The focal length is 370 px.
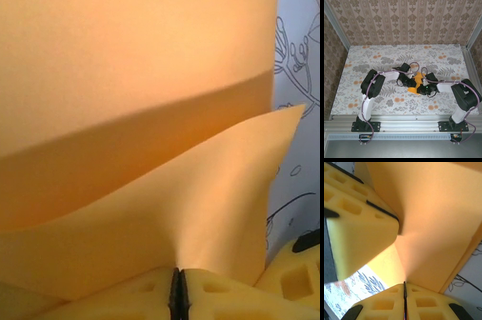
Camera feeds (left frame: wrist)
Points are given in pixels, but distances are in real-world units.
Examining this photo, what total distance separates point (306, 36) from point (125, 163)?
7.5 cm

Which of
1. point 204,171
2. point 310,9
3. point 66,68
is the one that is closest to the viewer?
point 66,68

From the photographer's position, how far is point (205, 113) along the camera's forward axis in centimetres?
8.8

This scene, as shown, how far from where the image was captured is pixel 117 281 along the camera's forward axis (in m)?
0.082

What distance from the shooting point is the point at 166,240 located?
8.8 cm

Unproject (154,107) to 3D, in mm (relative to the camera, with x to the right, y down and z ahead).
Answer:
(-1, -11, 78)

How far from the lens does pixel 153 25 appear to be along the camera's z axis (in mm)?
72

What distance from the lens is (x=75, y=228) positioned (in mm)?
71

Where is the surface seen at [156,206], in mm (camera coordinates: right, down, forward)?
(-1, 10, 83)

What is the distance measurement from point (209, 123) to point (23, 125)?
0.045m

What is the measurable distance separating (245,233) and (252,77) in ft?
0.151

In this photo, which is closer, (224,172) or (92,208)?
(92,208)

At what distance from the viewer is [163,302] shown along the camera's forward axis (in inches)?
2.82

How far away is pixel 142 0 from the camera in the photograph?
0.228 ft

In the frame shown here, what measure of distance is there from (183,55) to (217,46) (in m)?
0.011

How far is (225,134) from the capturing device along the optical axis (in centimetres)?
9.3

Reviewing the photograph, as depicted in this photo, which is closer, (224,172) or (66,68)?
(66,68)

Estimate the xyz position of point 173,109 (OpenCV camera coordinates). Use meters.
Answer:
(0.003, -0.011, 0.081)

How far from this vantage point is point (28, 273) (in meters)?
0.067

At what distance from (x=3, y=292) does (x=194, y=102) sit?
5.4 centimetres

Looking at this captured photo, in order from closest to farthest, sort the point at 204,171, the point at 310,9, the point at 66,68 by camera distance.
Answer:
the point at 66,68
the point at 204,171
the point at 310,9

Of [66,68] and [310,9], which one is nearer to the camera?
[66,68]
